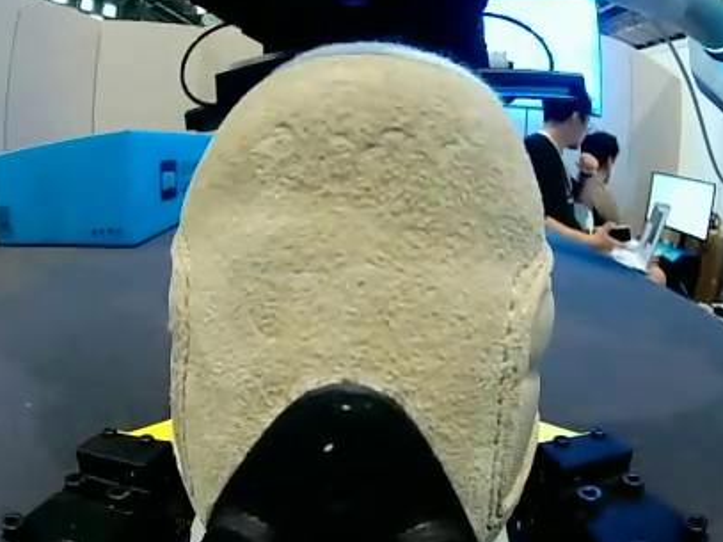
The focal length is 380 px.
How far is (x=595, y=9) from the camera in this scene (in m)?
1.23

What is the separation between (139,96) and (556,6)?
2649 millimetres

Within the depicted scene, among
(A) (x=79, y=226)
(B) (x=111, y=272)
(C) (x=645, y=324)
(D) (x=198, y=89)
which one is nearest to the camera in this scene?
(C) (x=645, y=324)

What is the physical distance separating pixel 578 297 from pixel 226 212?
335 millimetres

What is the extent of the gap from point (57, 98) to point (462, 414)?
8.666ft

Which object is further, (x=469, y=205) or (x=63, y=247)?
(x=63, y=247)

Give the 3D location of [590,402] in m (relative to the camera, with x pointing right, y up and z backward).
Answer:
(0.118, -0.068, -0.159)

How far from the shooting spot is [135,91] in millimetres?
2065

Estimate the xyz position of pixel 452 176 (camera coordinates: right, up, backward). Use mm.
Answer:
(14, 15, -56)

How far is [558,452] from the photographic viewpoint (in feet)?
0.22

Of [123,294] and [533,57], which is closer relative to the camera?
[123,294]

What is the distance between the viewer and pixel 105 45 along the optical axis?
178.3 cm

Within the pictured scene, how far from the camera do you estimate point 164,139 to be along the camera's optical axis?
438 millimetres

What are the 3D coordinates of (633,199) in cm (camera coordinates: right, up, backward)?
(191.1, 49.9, -210.3)

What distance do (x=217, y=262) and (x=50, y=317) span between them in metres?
0.26

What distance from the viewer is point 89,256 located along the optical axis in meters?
0.35

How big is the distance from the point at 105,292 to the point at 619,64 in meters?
2.91

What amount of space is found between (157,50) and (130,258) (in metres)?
2.60

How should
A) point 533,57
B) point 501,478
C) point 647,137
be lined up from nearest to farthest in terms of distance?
point 501,478 < point 533,57 < point 647,137

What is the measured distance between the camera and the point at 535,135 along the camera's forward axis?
1.29 m

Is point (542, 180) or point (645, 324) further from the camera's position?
point (542, 180)

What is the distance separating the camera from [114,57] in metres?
1.86

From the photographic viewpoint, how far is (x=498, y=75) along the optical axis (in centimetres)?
10.6
